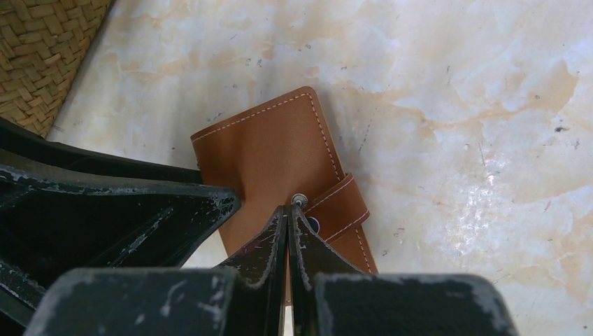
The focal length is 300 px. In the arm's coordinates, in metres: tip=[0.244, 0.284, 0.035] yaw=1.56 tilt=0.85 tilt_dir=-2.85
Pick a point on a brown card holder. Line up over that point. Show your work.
Brown card holder: at (266, 154)
Spot straight below the gripper: (301, 204)
Offset right in the image ≈ -0.013 m
Offset up in the image ≈ 0.028 m
Image right, in the arm's axes = (cos(yaw), sin(yaw)) = (cos(1.56), sin(1.56)) = (0.011, 1.000)
Image up, in the arm's axes = (-sin(yaw), cos(yaw)) = (-1.000, 0.011)
Move = offset right * image right + offset up * image up = -0.013 * (0.011, 1.000) + 0.028 * (-1.000, 0.011) = (-0.028, -0.013) m
New position = tip + move = (0.244, 0.284) + (-0.028, -0.013) = (0.216, 0.271) m
Distance to move = sqrt((-0.028)^2 + (-0.013)^2) = 0.031 m
Already lined up (within 0.02 m)? 0.031 >= 0.02, so no
